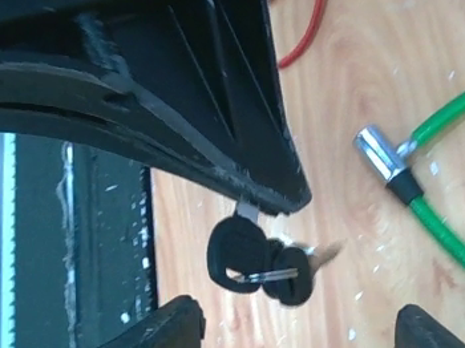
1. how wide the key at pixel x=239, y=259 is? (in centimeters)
Approximately 2 centimeters.
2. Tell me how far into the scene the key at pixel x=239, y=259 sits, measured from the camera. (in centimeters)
Close to 18 centimeters.
